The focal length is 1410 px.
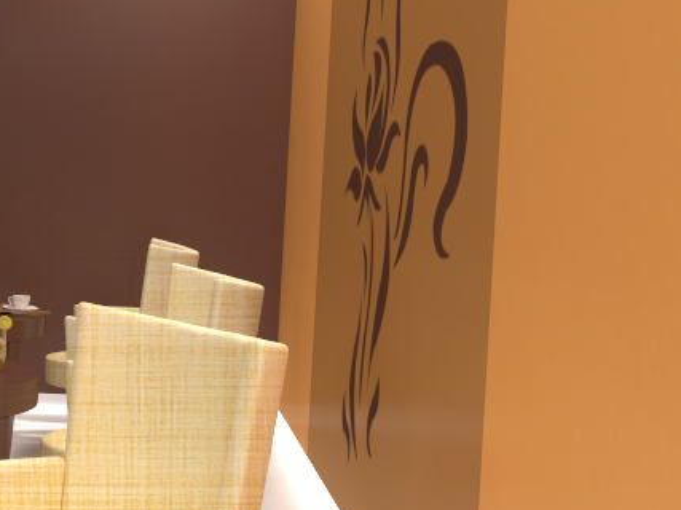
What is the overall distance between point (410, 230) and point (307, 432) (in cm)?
237

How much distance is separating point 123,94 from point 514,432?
5.04 metres

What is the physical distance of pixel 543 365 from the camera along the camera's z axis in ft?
9.35

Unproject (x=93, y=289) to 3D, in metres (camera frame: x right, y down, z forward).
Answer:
(-1.36, 0.19, 7.69)

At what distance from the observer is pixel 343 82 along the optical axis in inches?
229

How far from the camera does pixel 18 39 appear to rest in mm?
7535

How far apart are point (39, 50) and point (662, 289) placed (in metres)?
5.85

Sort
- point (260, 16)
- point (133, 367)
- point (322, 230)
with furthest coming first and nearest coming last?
1. point (260, 16)
2. point (322, 230)
3. point (133, 367)

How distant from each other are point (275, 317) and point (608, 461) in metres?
5.47

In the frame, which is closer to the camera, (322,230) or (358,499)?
(358,499)

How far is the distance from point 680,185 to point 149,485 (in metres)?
1.42

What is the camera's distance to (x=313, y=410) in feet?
20.5

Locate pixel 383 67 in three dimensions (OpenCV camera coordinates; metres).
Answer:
(0.15, -0.64, 4.86)

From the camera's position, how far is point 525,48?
10.1 ft

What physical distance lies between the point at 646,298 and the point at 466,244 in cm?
125

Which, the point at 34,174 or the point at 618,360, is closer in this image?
the point at 618,360

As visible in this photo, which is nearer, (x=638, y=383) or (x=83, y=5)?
(x=638, y=383)

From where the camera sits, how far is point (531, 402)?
291 cm

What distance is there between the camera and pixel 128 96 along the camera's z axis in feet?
25.2

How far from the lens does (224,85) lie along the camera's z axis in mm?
7749

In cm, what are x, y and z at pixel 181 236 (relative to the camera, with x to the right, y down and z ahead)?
(-88, -10, 776)

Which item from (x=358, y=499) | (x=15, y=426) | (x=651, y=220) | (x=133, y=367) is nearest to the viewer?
(x=651, y=220)

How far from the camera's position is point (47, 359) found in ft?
21.0
